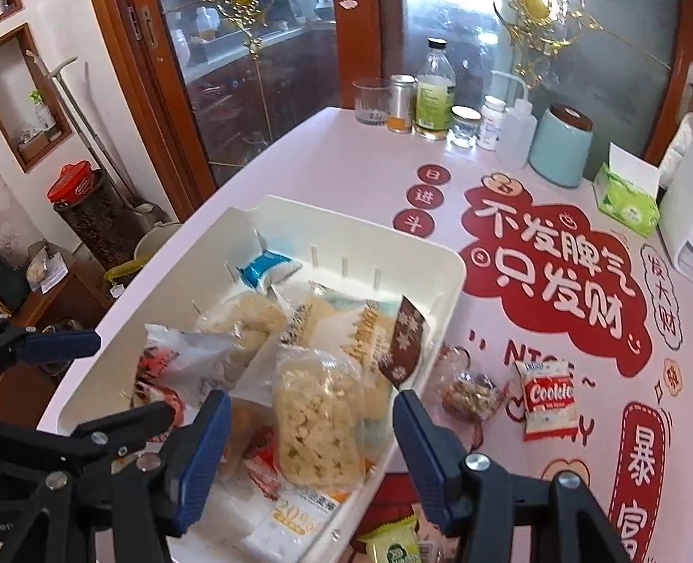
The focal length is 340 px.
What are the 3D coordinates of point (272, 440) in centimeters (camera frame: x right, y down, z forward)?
(-5.6, 12.3, 23.5)

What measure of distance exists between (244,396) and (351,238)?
179 millimetres

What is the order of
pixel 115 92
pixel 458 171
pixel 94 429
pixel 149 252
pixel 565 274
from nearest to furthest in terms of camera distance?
pixel 94 429 < pixel 565 274 < pixel 458 171 < pixel 115 92 < pixel 149 252

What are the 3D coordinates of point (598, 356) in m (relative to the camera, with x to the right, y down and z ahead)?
(0.302, 0.079, 0.306)

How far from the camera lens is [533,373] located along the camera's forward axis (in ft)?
0.932

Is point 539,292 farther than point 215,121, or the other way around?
point 215,121

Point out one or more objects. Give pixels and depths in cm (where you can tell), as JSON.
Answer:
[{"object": "clear nut bag", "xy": [470, 392]}, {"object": "grey-and-red snack bag", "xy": [185, 359], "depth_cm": 21.2}, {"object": "green pack", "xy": [396, 556], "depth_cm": 18.9}, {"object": "Cookie pack", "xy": [546, 398], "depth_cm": 26.7}, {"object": "white bin", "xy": [426, 261], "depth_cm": 30.3}]

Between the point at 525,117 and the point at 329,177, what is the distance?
363 millimetres

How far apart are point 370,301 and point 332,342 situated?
5.7cm

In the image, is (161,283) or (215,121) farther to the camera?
(215,121)

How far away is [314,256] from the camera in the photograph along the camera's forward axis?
373 mm

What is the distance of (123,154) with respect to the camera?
109.8cm

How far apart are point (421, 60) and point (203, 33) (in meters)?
0.593

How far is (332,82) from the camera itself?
0.699 meters

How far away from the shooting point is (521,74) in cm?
48.8

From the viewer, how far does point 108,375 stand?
0.231m

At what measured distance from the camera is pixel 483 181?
50.4cm

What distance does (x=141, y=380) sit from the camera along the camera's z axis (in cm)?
19.0
